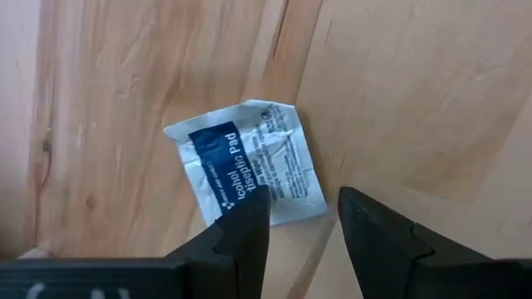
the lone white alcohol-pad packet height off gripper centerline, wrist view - up 9 millimeters
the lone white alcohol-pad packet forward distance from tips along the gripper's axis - 9 millimeters
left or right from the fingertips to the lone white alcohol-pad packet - left
